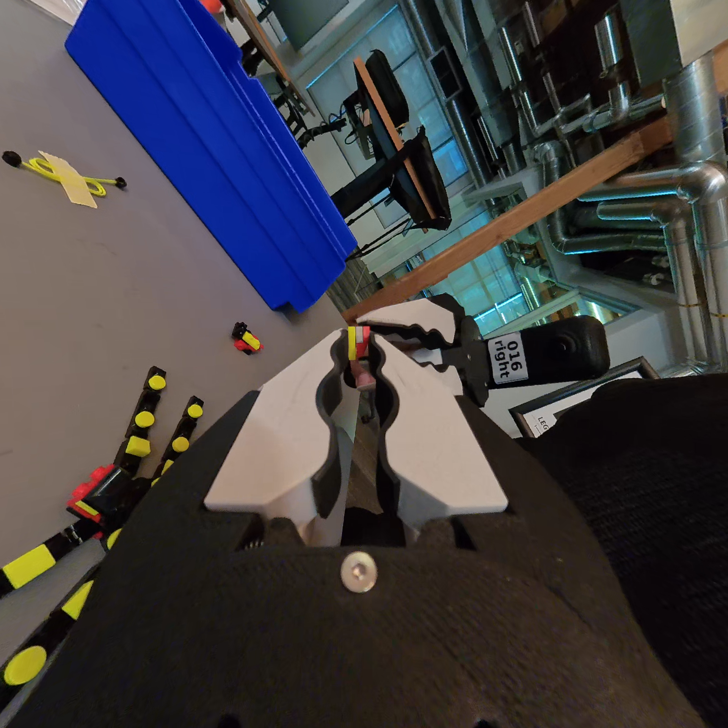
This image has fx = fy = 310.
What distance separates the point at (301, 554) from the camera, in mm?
52
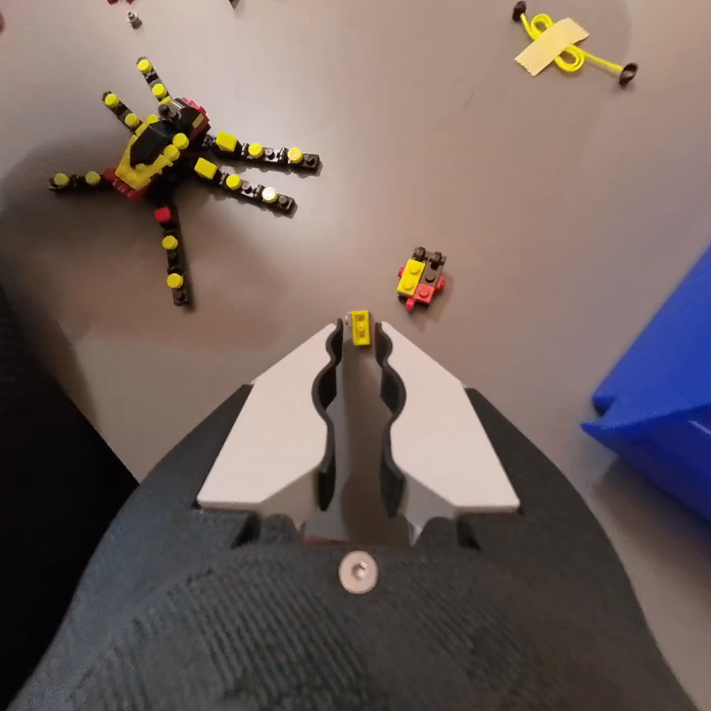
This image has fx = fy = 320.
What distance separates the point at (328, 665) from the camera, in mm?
41
